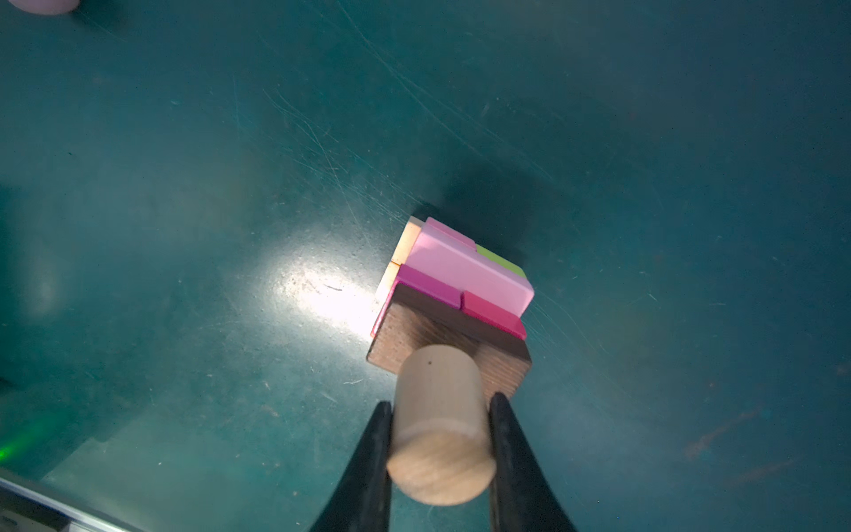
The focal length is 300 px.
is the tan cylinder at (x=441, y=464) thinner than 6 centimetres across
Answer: yes
